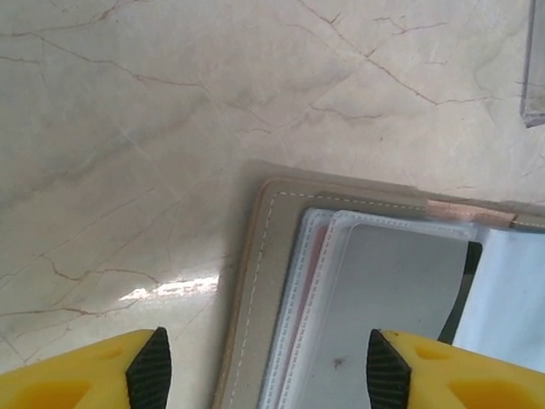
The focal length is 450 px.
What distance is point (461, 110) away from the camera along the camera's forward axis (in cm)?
14.3

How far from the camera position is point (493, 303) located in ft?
0.523

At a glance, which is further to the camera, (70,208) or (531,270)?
(531,270)

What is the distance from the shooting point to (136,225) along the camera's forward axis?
0.350 feet

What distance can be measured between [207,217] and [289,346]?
4.9 centimetres

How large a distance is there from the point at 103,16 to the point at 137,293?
6.4 centimetres

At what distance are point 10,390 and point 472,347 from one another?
0.147m

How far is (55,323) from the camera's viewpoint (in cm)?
10.4

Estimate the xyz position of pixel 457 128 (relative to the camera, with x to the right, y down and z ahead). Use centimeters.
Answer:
(6.0, -2.4, 14.4)

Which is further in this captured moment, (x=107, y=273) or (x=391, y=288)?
(x=391, y=288)

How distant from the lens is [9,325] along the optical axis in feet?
0.328

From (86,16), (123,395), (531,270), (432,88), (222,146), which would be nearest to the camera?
(123,395)

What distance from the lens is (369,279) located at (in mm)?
134

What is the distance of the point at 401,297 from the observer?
14.0cm

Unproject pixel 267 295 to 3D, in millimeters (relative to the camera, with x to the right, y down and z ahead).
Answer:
(-1, 26, 128)

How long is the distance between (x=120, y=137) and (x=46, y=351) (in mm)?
53

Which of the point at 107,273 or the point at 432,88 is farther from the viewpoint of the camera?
the point at 432,88

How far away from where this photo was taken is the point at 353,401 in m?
0.144

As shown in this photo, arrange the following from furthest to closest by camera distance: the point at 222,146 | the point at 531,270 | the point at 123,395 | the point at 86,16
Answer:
the point at 531,270, the point at 222,146, the point at 86,16, the point at 123,395

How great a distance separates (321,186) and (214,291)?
1.62 inches

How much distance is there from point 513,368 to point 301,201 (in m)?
0.066

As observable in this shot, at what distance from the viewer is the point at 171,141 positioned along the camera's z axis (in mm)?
105

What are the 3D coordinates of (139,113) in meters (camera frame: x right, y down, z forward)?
(-0.030, -0.021, 0.100)
